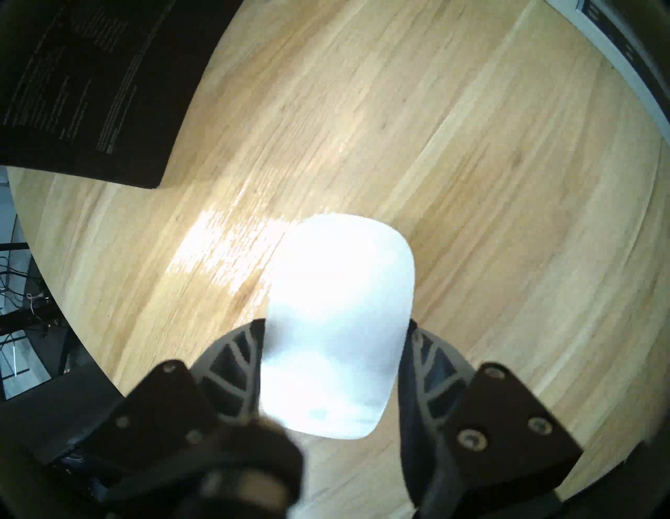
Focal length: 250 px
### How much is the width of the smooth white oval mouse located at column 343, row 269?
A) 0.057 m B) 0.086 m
A) 0.057 m

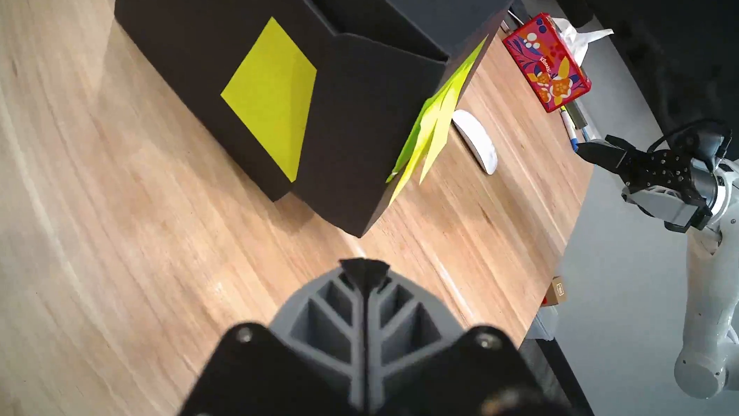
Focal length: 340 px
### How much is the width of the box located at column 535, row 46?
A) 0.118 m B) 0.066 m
A) 0.118 m

